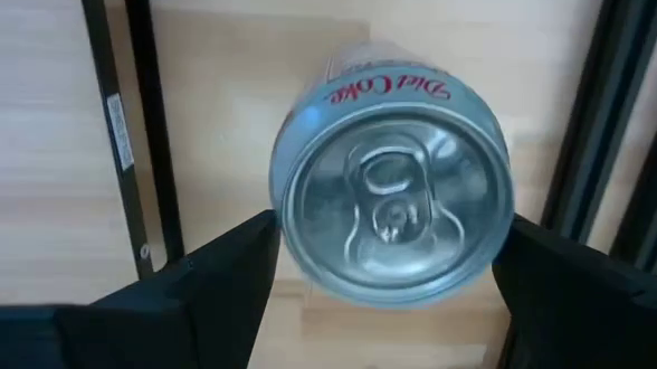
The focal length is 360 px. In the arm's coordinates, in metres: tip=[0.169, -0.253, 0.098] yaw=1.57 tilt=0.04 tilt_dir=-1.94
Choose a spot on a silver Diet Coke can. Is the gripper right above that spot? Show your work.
Silver Diet Coke can: pixel (390, 201)
Where the gripper would land: (390, 228)
Offset right in the image: about -0.001 m
Offset up in the image: about 0.016 m
Image right, in the arm's axes = (cos(yaw), sin(yaw)) = (cos(1.57), sin(1.57)) = (0.001, 1.000)
Image up, in the arm's axes = (-sin(yaw), cos(yaw)) = (-1.000, 0.001)
Move = offset right * image right + offset up * image up = -0.001 * (0.001, 1.000) + 0.016 * (-1.000, 0.001) = (-0.016, -0.001) m
New position = tip + move = (0.169, -0.253) + (-0.016, -0.001) = (0.153, -0.254) m
Distance to move = sqrt((-0.016)^2 + (-0.001)^2) = 0.016 m
Lined up (within 0.02 m)? 0.016 < 0.02, so yes
